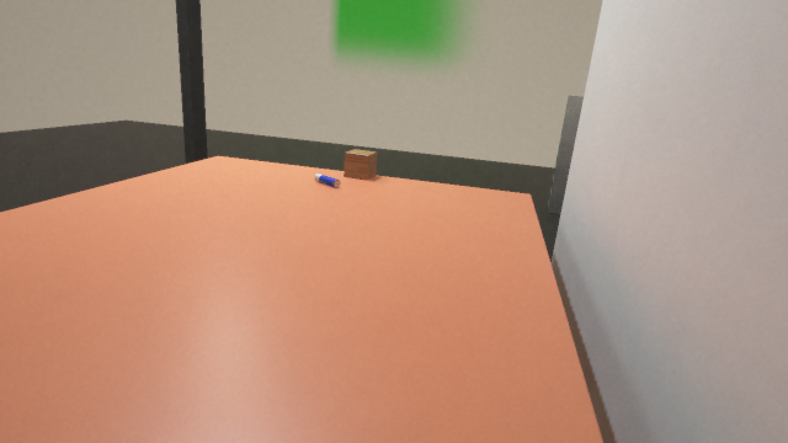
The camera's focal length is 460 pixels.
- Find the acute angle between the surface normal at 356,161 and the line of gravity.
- Approximately 90 degrees.
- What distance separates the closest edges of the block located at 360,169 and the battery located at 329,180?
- Approximately 73 mm.
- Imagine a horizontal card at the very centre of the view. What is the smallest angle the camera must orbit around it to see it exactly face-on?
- Approximately 72 degrees.
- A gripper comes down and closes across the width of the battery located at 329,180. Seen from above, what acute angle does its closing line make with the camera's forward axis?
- Approximately 43 degrees.
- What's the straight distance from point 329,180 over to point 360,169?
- Approximately 109 mm.
